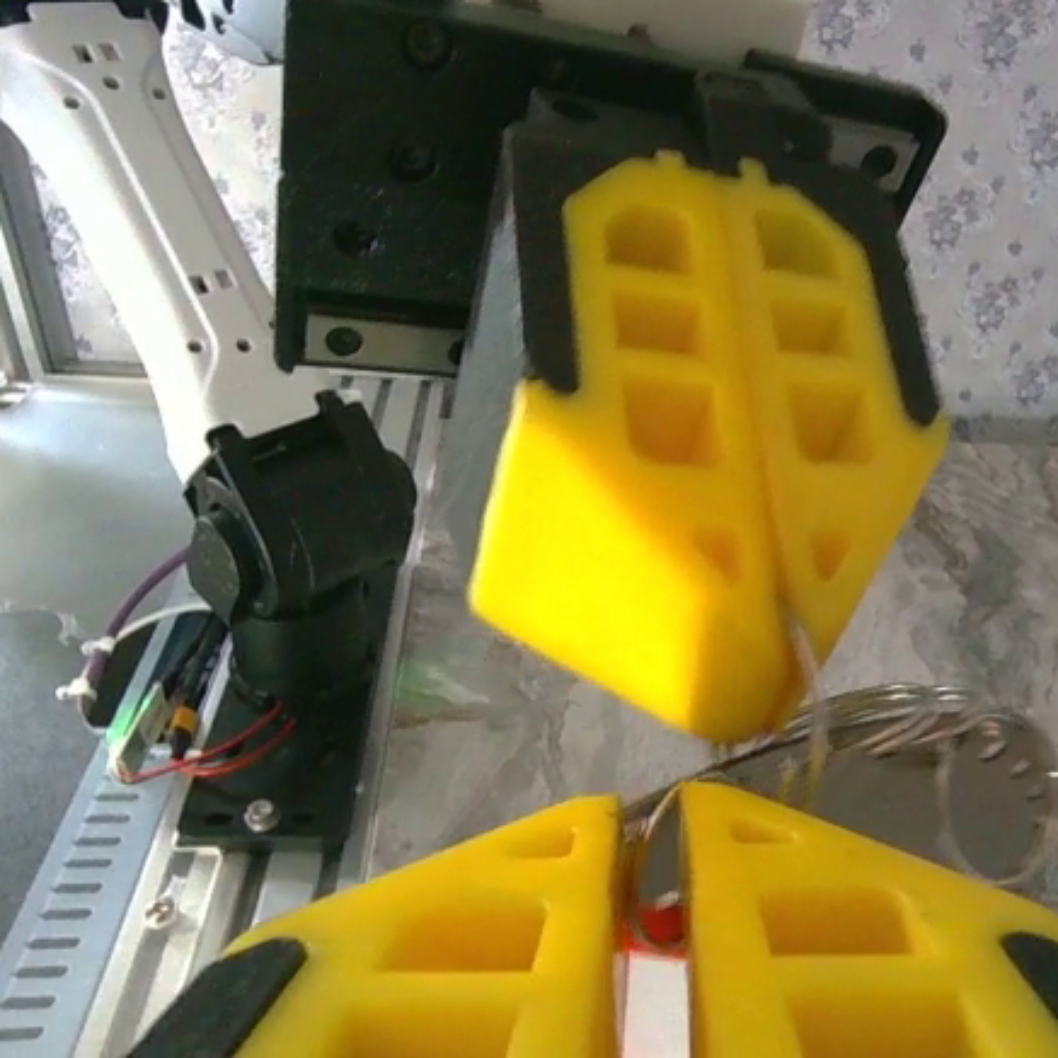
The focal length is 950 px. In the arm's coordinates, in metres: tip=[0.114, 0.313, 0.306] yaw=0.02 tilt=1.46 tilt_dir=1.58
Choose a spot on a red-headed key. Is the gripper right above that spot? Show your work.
Red-headed key: at (645, 930)
Where the gripper would land: below the picture
Gap right in the picture ~ -0.001 m
Gap up in the picture ~ -0.008 m, ignoring height (the point only appears above the landing spot because of the viewpoint)
Picture right, in the arm's axes = (cos(yaw), sin(yaw)) = (cos(0.02), sin(0.02)) = (1.000, 0.020)
Picture up, in the arm's axes = (-sin(yaw), cos(yaw)) = (-0.020, 1.000)
Move = gap right * picture right + gap up * picture up = -0.001 * (1.000, 0.020) + (-0.008) * (-0.020, 1.000) = (-0.001, -0.008) m
Goal = tip + move = (0.114, 0.313) + (-0.001, -0.008) = (0.113, 0.305) m
Distance to move = sqrt((-0.001)**2 + (-0.008)**2) = 0.008 m
Lined up (within 0.02 m)? 0.008 < 0.02, so yes
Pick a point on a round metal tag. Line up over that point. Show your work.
Round metal tag: at (1003, 805)
Where the gripper would land: below the picture
Gap right in the picture ~ 0.042 m
Gap up in the picture ~ 0.013 m
Picture right, in the arm's axes = (cos(yaw), sin(yaw)) = (cos(0.02), sin(0.02)) = (1.000, 0.020)
Picture up, in the arm's axes = (-sin(yaw), cos(yaw)) = (-0.020, 1.000)
Move = gap right * picture right + gap up * picture up = 0.042 * (1.000, 0.020) + 0.013 * (-0.020, 1.000) = (0.042, 0.014) m
Goal = tip + move = (0.114, 0.313) + (0.042, 0.014) = (0.156, 0.327) m
Distance to move = sqrt(0.042**2 + 0.014**2) = 0.044 m
Lined up before moving (within 0.02 m)? 0.044 >= 0.02, so no
